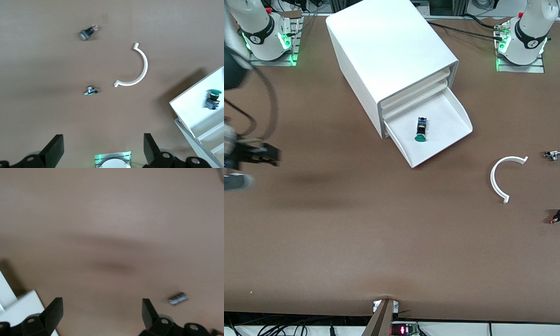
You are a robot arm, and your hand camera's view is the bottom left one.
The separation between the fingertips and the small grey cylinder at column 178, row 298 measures 0.44 m.
